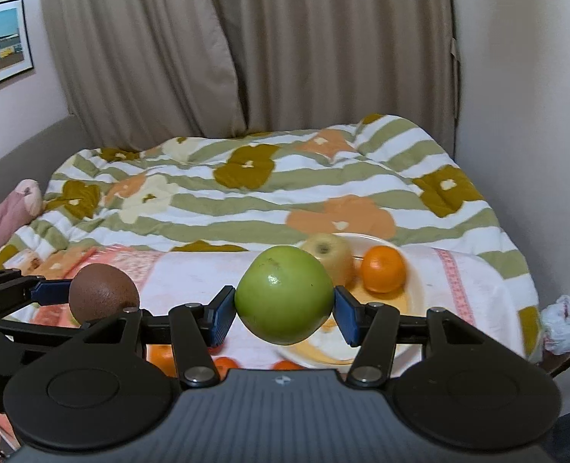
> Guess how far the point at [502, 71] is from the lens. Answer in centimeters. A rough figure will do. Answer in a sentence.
The point at [502, 71] is at a depth of 66 centimeters.
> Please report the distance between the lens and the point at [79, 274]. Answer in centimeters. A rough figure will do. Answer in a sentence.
From where the picture was taken, the point at [79, 274] is about 16 centimeters away.
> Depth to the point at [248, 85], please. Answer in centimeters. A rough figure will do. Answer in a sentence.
From the look of it, the point at [248, 85] is 117 centimeters from the camera.
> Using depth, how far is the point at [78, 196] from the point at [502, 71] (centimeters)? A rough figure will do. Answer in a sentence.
The straight-line distance between the point at [78, 196] and the point at [502, 71] is 178 centimeters.
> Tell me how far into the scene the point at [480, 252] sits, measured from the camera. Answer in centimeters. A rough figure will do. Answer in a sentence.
The camera sees the point at [480, 252] at a depth of 53 centimeters.
